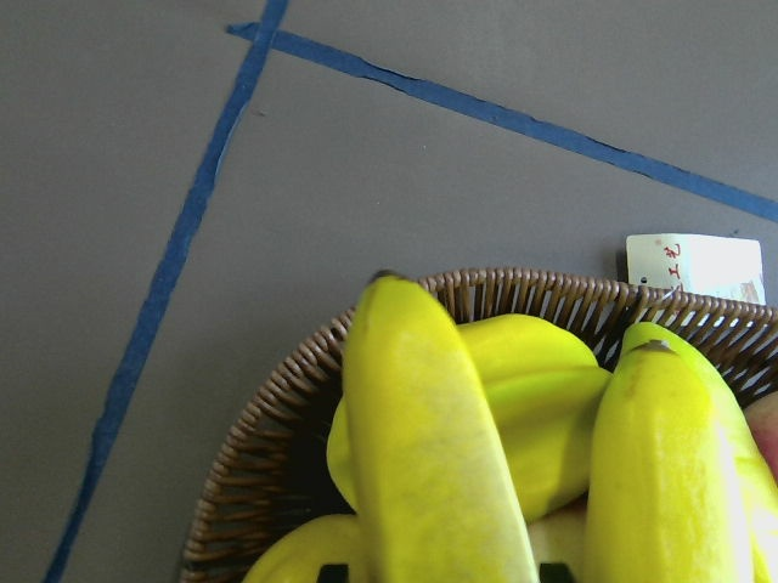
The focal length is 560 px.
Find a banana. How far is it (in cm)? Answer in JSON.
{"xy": [441, 519], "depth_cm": 11.1}
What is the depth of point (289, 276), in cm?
24.8
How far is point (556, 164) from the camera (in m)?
0.27
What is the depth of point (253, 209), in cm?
25.0
